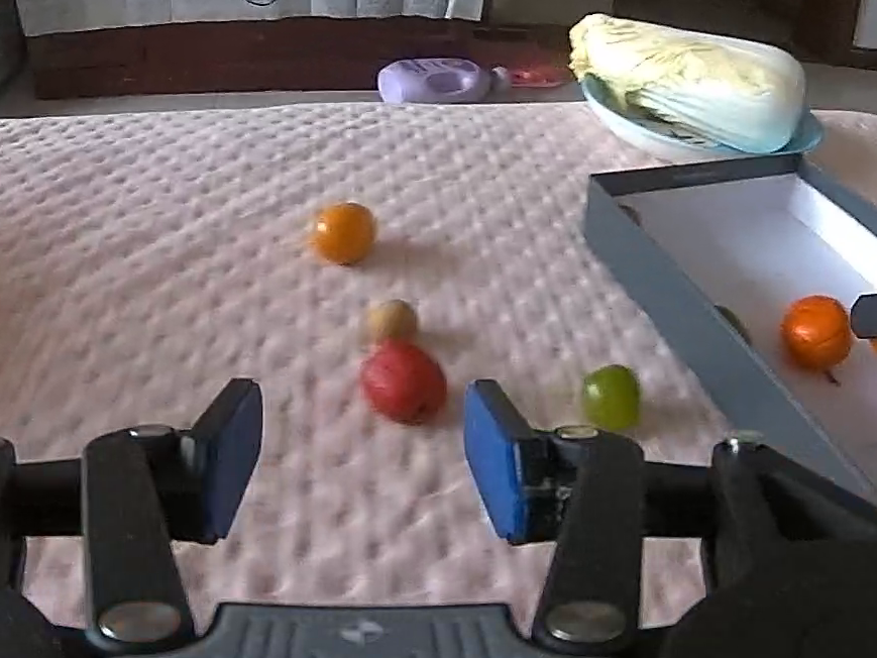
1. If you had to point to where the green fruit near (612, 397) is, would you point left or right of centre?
right
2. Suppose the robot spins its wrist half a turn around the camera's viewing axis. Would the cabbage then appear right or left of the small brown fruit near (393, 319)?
left
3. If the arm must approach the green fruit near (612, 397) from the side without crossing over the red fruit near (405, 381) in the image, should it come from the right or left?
right
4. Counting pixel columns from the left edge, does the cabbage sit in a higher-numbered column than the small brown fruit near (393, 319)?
yes
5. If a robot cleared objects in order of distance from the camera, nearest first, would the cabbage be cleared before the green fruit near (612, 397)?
no
